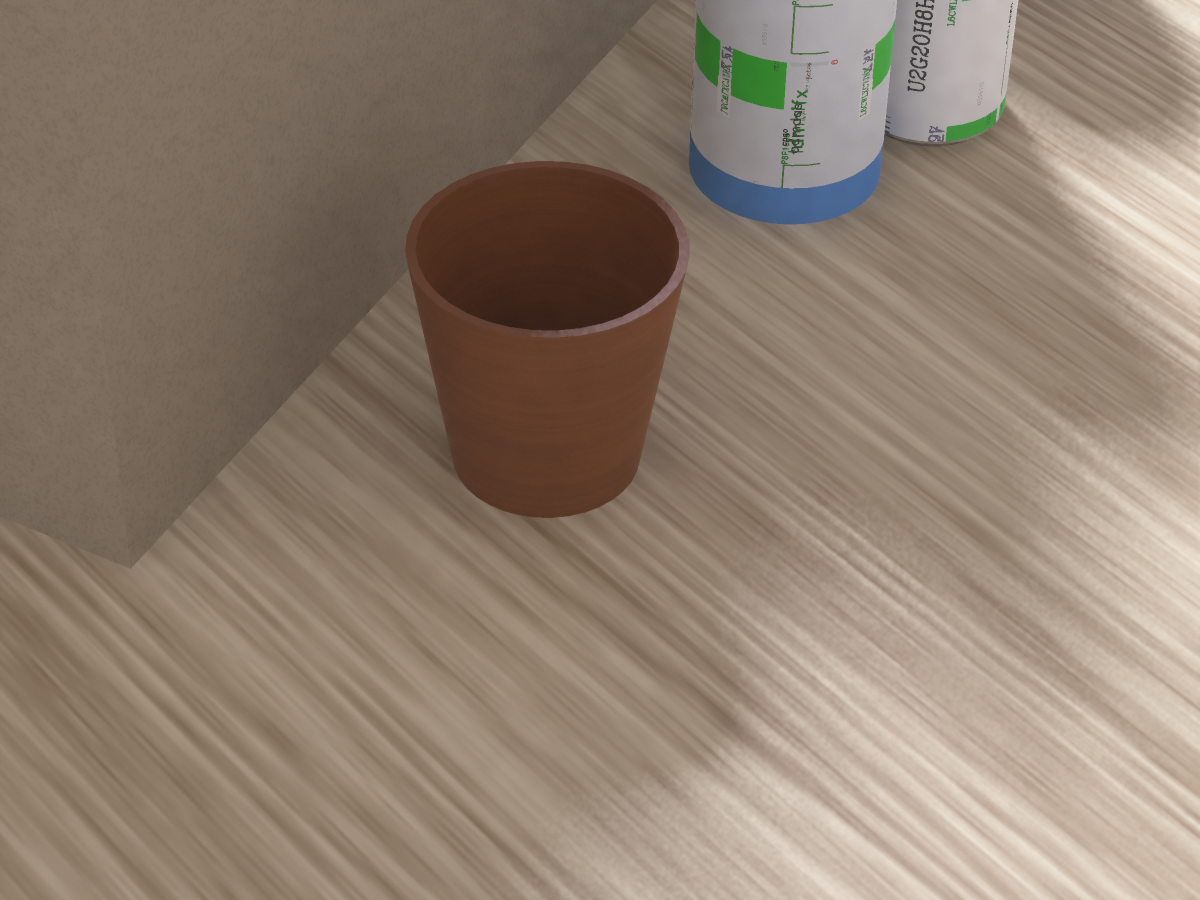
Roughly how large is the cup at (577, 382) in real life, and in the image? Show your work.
Physical size: about 10.3 cm
Opposite edges: (527, 162), (605, 503)
Size in pixels = sqrt((605 - 527)^2 + (503 - 162)^2) = 350 px
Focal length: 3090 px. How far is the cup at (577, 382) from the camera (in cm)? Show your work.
Distance = focal length * physical size / size in pixels = 3090 * 10.3 / 350 = 90.9 cm
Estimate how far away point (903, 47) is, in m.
1.026
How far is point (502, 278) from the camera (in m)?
0.926
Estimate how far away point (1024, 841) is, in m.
0.823
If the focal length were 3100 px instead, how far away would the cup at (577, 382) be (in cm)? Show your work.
Distance = focal length * physical size / size in pixels = 3100 * 10.3 / 350 = 91.2 cm
